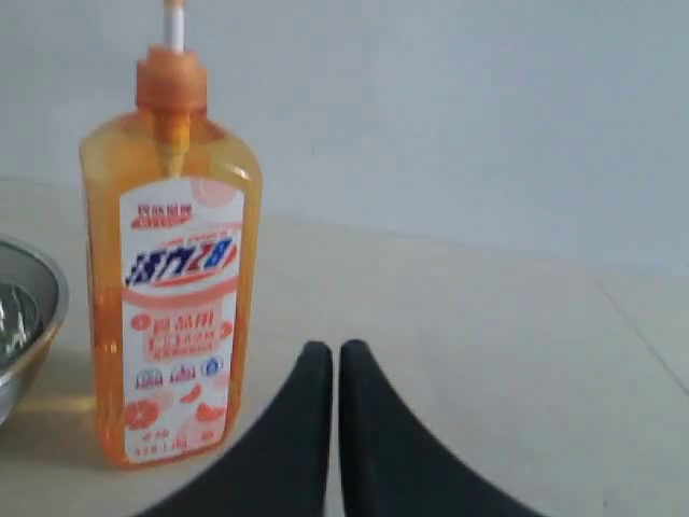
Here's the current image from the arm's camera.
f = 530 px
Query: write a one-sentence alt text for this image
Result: An orange pump bottle with a fruit-themed label stands on a pale surface beside a metal bowl, with dark gripper fingers in the foreground.
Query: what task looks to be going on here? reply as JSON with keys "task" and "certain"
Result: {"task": "possibly approaching or handling the orange pump bottle or the metal bowl on the table; nothing is visibly gripped", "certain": false}
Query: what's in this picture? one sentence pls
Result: A translucent orange pump bottle sits on a light tabletop next to a partly visible shiny metal bowl, with two dark gripper fingers poking up from the bottom edge.
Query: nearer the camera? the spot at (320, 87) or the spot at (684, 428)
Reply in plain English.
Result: The spot at (684, 428), I think.
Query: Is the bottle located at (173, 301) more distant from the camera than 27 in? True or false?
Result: False.
